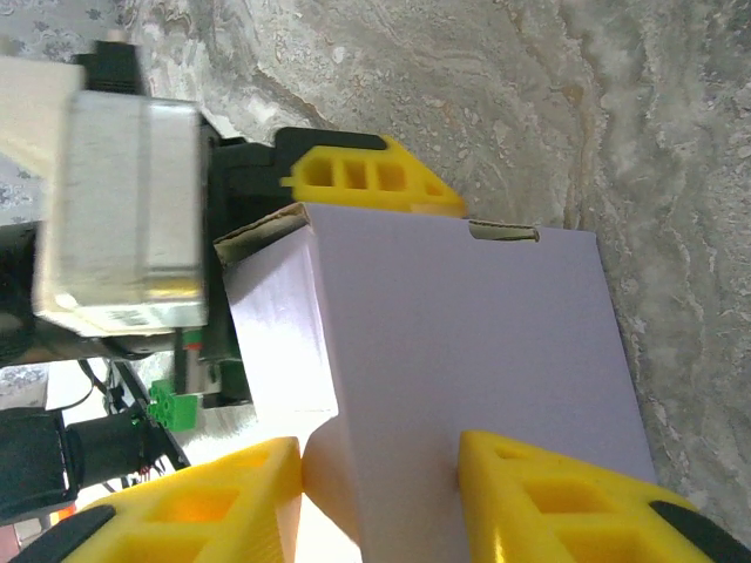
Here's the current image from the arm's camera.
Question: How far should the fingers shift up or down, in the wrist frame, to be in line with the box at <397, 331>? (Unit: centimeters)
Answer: Looks like 2.0 cm up.

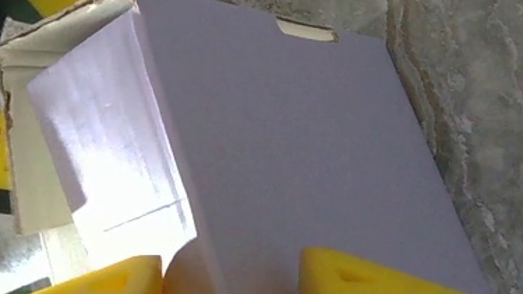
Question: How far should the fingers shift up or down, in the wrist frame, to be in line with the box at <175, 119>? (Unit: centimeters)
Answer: Looks like 2.6 cm up.

